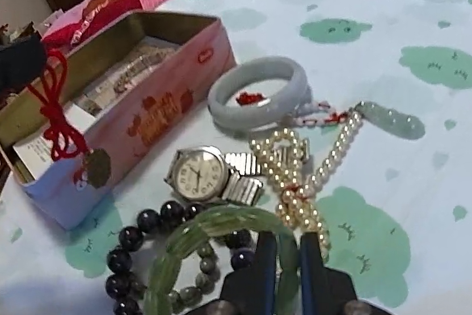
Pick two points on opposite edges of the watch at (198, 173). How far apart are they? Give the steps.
True span ≈ 5.4 cm
Edges: (168, 171), (254, 178)
Span in pixels = √((254 - 168)² + (178 - 171)²) = 86 px
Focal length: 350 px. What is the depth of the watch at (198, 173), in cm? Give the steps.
Depth = focal length × true span / span in pixels = 350 × 5.4 / 86 = 22.0 cm
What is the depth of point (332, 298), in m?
0.086
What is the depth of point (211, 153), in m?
0.207
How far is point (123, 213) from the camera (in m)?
0.208
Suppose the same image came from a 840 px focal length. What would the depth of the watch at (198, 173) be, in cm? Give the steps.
Depth = focal length × true span / span in pixels = 840 × 5.4 / 86 = 52.7 cm
